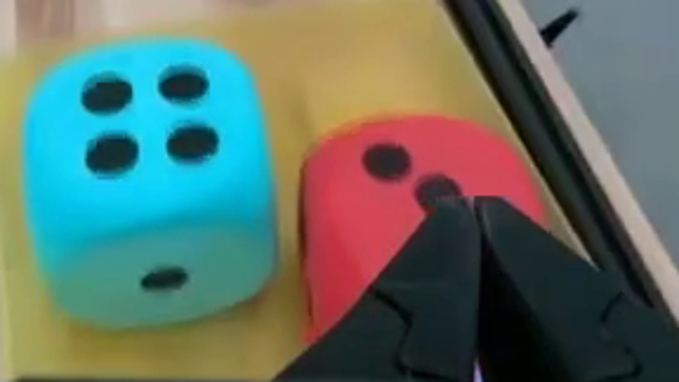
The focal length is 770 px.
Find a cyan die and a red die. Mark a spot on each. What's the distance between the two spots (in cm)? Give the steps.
Cyan die: pixel (149, 154), depth: about 24.9 cm
Red die: pixel (411, 161), depth: about 26.3 cm
Offset across the image: about 8.5 cm
Depth offset = 26.3 - 24.9 = 1.4 cm
Straight-line distance = sqrt(offset across the image^2 + depth offset^2) = sqrt(8.5^2 + 1.4^2) = 8.6 cm
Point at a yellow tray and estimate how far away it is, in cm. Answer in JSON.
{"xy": [359, 60], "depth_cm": 40.1}
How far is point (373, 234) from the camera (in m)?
0.243
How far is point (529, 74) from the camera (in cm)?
39.0
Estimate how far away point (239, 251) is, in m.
0.266
